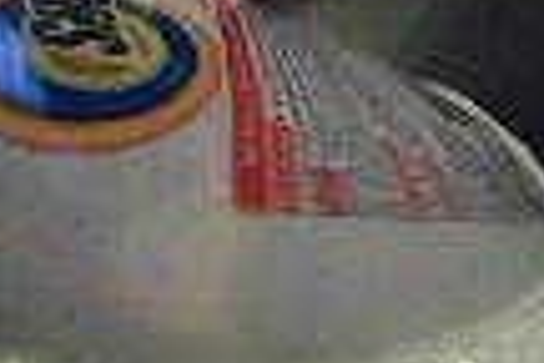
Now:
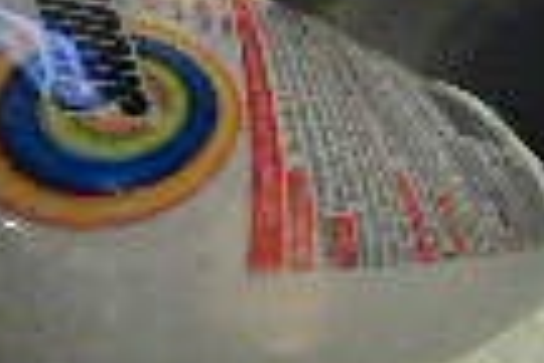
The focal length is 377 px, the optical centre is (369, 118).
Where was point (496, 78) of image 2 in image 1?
[508, 54]
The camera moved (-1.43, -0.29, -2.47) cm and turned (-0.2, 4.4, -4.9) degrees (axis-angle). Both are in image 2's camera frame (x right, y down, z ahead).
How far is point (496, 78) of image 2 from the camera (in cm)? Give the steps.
Same point in image 1: (508, 54)
Lens distortion: small
With the camera's turn undone = (508, 54) rotated by (0.2, -4.4, 4.9) degrees = (481, 65)
Parallax in x = 481 - 496 = -15 px
Pixels from centre = 481 - 369 = 112 px
Depth = (focal length * move right - pixels from centre * move ahead) / parallax = (377 * (-1.43) - 112 * (-2.47)) / (-15) = (-539.11 - (-276.64)) / (-15) = -262.47 / (-15) = 17.5 cm
